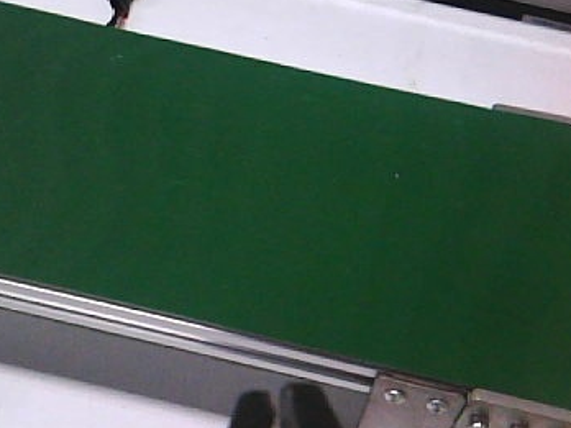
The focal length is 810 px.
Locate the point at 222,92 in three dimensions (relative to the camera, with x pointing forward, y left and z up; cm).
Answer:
(37.2, 2.9, 5.6)

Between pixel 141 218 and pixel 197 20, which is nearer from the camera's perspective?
pixel 141 218

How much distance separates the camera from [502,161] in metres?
0.363

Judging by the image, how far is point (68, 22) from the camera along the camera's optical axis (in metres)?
0.390

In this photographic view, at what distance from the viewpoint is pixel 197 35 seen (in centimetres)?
50.3

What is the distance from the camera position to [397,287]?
31.5 cm

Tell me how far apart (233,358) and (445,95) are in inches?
9.98

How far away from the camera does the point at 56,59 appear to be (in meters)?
0.374

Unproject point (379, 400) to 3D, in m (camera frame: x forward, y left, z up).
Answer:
(0.302, -0.035, -0.070)

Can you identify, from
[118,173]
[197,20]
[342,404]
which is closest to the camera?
[342,404]

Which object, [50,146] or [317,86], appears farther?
[317,86]

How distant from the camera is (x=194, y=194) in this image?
1.096ft

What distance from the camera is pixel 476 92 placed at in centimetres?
49.4

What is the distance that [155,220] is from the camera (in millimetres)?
324

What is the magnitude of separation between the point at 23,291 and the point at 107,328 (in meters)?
0.034

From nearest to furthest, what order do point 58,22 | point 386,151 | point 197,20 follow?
point 386,151 < point 58,22 < point 197,20

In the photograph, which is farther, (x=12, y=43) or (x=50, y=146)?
(x=12, y=43)

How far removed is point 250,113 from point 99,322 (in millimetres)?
119

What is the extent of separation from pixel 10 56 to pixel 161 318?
0.156 m

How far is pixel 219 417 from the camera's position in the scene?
1.140 ft

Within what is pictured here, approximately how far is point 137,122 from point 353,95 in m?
0.101

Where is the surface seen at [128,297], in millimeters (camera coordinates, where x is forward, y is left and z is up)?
(300, 58, -31)

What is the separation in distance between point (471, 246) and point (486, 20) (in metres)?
0.257
